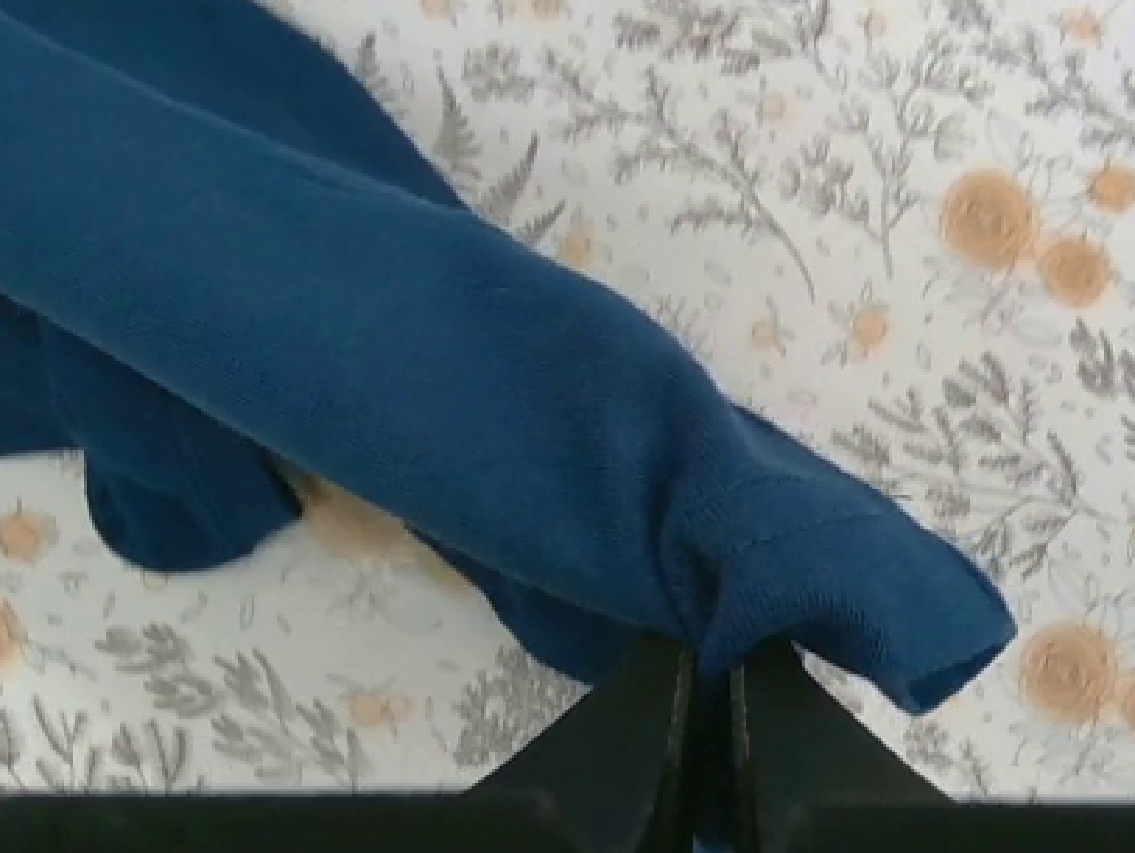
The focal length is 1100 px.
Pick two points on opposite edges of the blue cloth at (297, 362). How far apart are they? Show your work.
Actual span ≈ 17.3 cm
Endpoints: (142, 560), (443, 179)
Apparent span = √((443 − 142)² + (560 − 179)²) = 486 px
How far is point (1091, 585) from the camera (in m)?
0.437
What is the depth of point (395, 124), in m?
0.400
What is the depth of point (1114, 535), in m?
0.439
